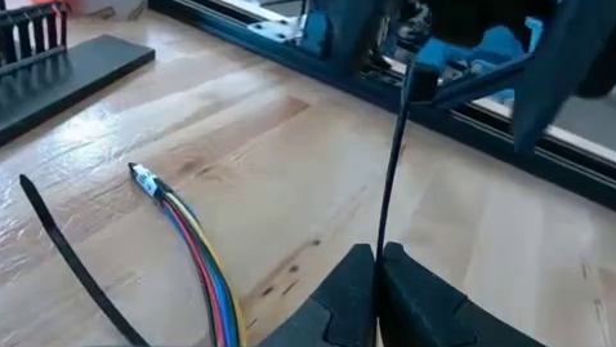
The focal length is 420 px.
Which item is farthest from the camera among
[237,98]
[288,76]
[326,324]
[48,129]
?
[288,76]

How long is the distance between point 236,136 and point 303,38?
0.19m

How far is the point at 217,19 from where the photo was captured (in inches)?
19.51

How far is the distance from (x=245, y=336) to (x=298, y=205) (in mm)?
103

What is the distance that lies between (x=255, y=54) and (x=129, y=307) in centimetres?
35.8

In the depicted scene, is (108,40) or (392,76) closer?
(108,40)

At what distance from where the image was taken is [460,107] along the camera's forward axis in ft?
1.44

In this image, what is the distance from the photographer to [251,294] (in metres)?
0.20

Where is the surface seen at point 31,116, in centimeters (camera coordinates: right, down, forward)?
(-17.5, -3.6, 27.5)

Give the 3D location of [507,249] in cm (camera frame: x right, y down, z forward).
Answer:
(13.8, 5.3, 28.0)

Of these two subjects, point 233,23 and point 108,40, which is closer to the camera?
point 108,40

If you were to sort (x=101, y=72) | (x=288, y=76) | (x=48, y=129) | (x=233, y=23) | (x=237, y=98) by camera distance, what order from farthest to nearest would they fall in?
(x=233, y=23) > (x=288, y=76) > (x=237, y=98) > (x=101, y=72) > (x=48, y=129)

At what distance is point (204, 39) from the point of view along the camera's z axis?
1.595 ft

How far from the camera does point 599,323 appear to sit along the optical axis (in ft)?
0.78

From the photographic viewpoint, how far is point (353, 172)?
31.9 cm

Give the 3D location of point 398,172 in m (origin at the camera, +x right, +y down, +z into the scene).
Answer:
(0.074, -0.001, 0.334)

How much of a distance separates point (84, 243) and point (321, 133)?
20.7 cm

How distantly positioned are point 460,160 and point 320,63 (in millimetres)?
180

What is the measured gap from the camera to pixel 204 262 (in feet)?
0.69

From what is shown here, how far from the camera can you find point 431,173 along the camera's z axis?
0.34 meters

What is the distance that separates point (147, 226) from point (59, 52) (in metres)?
0.21

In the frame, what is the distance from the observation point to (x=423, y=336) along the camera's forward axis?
0.07m
